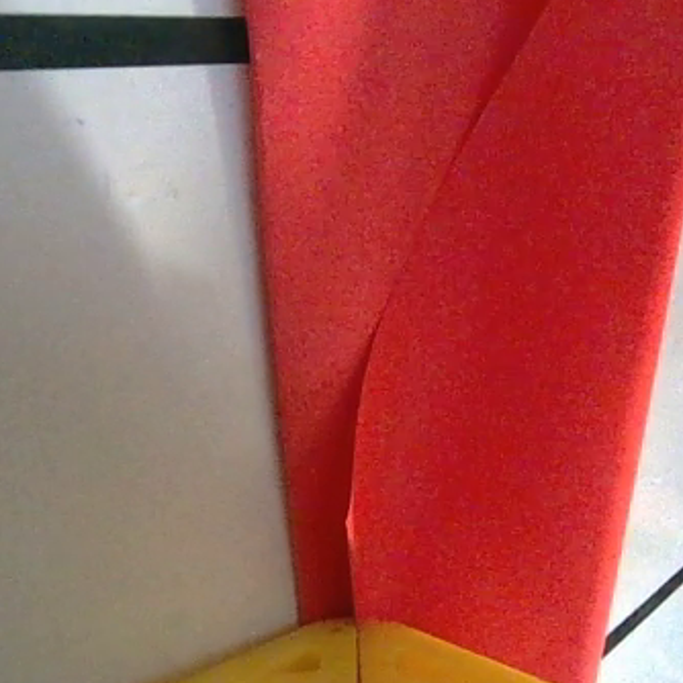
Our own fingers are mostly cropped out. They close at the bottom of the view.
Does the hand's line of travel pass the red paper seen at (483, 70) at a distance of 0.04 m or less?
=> No
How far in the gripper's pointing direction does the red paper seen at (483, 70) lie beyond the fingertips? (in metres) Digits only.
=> 0.029
